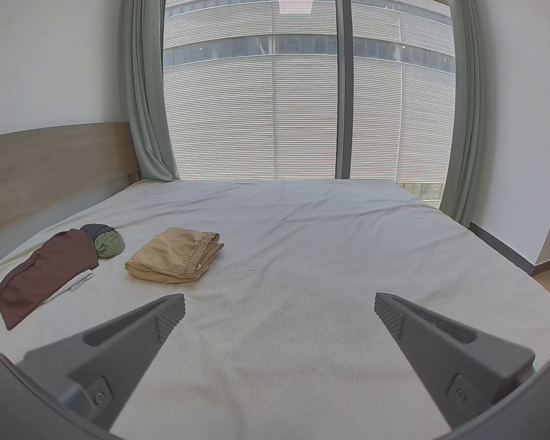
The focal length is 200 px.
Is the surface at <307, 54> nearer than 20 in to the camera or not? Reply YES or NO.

NO.

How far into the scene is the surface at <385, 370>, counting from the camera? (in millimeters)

284 mm.

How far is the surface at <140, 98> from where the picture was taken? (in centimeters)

114.7 cm or so.

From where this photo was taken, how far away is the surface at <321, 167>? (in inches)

The depth is 61.5 in.

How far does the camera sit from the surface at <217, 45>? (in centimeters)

117.9 cm or so.

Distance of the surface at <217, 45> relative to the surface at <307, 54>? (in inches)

It's about 27.0 in.

